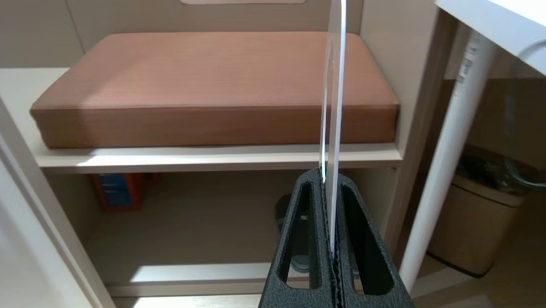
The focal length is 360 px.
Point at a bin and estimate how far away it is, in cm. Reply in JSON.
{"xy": [479, 221], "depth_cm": 89.7}
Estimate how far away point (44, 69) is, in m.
1.03
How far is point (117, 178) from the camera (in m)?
1.02
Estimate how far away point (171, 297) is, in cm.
95.4
